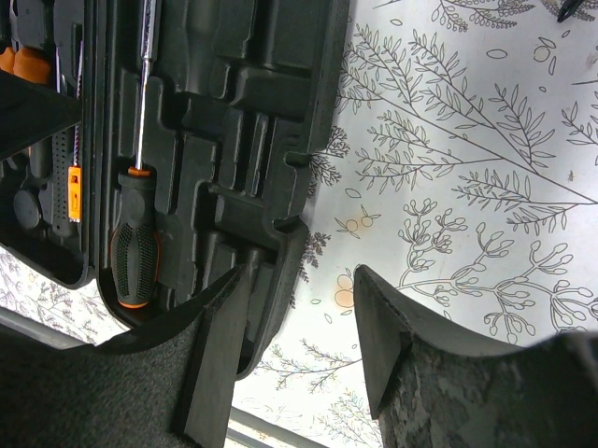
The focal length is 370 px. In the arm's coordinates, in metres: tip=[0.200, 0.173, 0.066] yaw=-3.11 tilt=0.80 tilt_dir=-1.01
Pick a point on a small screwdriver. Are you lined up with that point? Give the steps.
Small screwdriver: pixel (135, 245)
Where the gripper would land if it went straight down: (352, 242)
Gap right in the picture ≈ -0.134 m
Gap up in the picture ≈ -0.010 m
Picture right, in the arm's axes = (cos(yaw), sin(yaw)) = (cos(-3.11), sin(-3.11)) = (-1.000, -0.032)
Picture up, in the arm's axes = (-sin(yaw), cos(yaw)) = (0.032, -1.000)
Move = gap right × picture right + gap up × picture up = -0.134 × (-1.000, -0.032) + (-0.010) × (0.032, -1.000) = (0.134, 0.014) m
New position = tip + move = (0.200, 0.173) + (0.134, 0.014) = (0.334, 0.187) m
Distance to move = √(0.134² + 0.014²) = 0.135 m
Lined up (within 0.02 m)? 0.135 ≥ 0.02, so no
